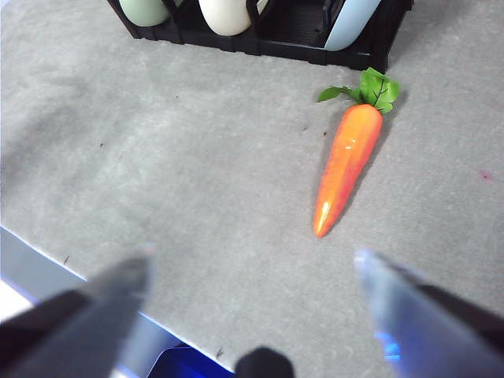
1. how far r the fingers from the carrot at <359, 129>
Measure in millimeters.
Around 253 millimeters.
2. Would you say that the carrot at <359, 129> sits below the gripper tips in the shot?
No.
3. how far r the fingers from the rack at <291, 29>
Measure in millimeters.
Around 432 millimeters.
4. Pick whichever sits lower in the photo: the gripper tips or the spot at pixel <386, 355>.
The spot at pixel <386, 355>.
